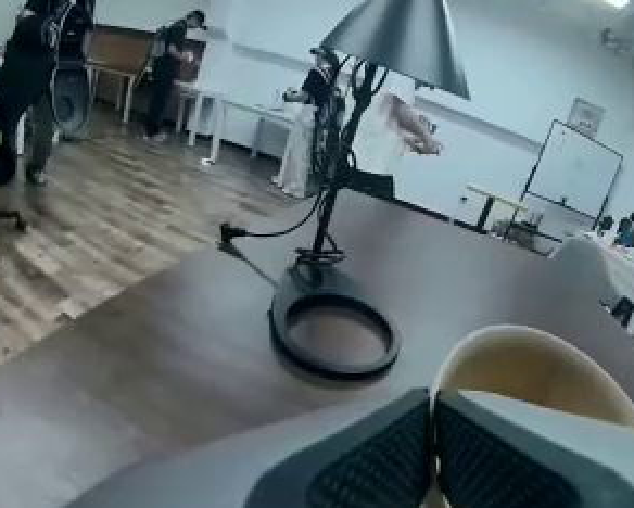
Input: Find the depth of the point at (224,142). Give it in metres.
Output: 4.23
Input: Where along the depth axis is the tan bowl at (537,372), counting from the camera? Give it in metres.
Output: 0.13
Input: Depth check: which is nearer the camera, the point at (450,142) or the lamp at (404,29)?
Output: lamp at (404,29)
